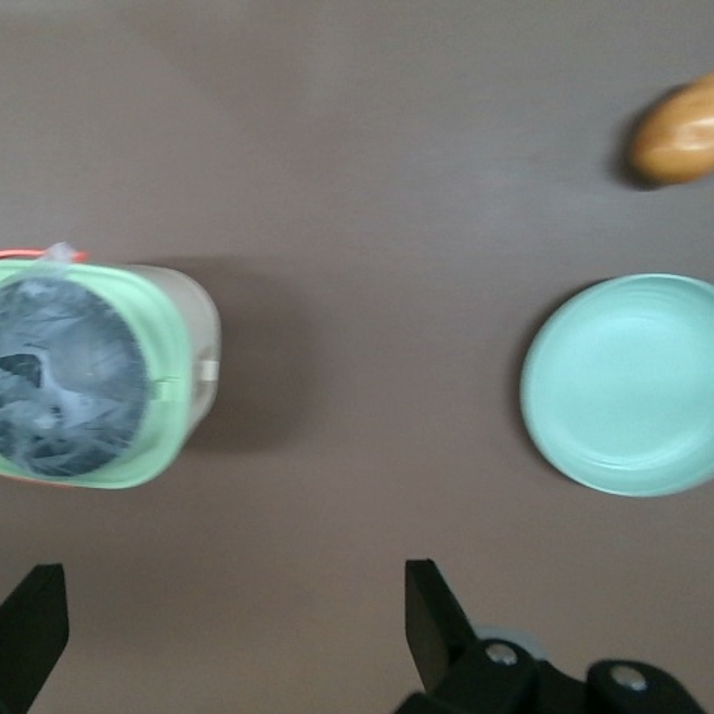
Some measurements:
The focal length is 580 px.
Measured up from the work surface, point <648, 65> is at 0 inches.
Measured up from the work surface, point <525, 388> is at 1 inch.
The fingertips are 16 inches off the work surface.
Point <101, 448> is 8 inches above the work surface.
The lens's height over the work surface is 21 inches.
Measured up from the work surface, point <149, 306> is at 7 inches.
